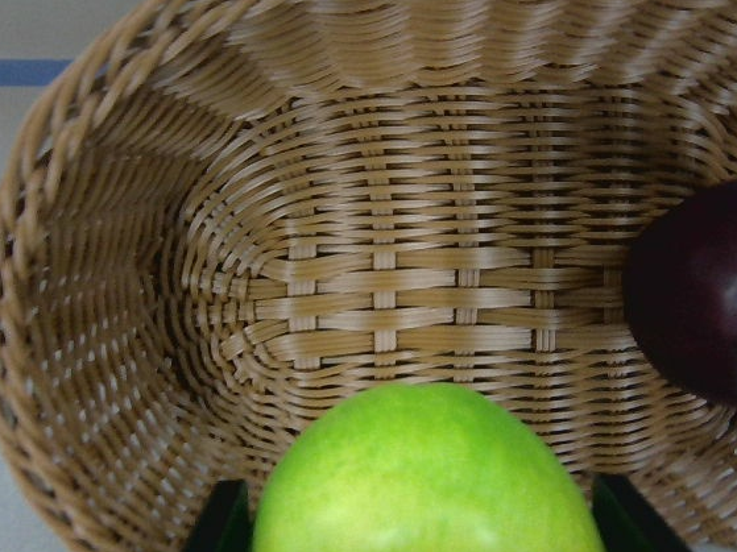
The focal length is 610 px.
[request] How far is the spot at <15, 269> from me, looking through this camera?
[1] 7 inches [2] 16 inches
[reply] [1] 7 inches
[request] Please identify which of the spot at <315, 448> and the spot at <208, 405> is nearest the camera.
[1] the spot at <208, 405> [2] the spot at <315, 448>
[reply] [2] the spot at <315, 448>
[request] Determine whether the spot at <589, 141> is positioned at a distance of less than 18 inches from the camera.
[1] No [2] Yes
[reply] [2] Yes
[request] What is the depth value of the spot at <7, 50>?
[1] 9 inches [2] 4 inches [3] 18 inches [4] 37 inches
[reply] [1] 9 inches
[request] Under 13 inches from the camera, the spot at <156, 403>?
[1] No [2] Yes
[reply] [2] Yes
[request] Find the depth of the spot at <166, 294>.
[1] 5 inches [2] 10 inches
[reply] [2] 10 inches
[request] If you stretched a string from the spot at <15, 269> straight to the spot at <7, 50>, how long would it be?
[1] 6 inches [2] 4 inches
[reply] [2] 4 inches
